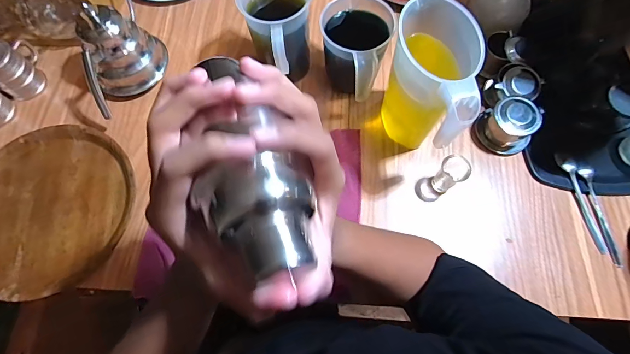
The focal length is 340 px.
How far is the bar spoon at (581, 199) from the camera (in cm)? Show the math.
Opposite edges: (562, 155), (607, 253)
Actual span across the view ≈ 17.5 cm
Apparent span = √((607 − 562)² + (253 − 155)²) = 108 px
Depth = focal length × actual span ÷ apparent span = 340 × 17.5 ÷ 108 = 55.1 cm
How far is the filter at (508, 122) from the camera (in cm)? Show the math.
Opposite edges: (485, 149), (532, 102)
Actual span across the view ≈ 11.4 cm
Apparent span = √((532 − 485)² + (149 − 102)²) = 66 px
Depth = focal length × actual span ÷ apparent span = 340 × 11.4 ÷ 66 = 58.7 cm
